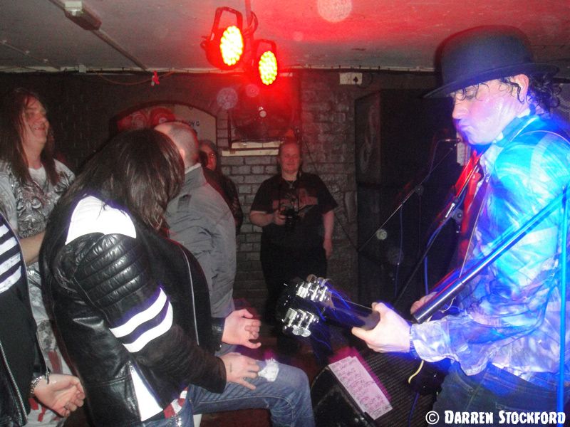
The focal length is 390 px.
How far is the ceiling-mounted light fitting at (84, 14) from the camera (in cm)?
273.1
